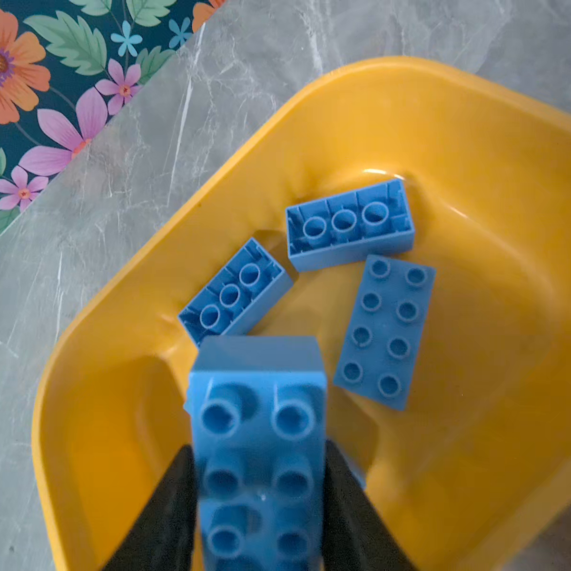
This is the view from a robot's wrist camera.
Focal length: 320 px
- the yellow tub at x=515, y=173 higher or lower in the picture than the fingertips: Higher
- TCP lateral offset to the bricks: Right 64 millimetres
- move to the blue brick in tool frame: Right 3 millimetres; up 33 millimetres; back 8 millimetres
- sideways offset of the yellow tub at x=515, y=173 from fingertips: Right 113 millimetres
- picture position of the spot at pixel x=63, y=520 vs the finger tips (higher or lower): Lower
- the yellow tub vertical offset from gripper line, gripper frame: Up 63 millimetres
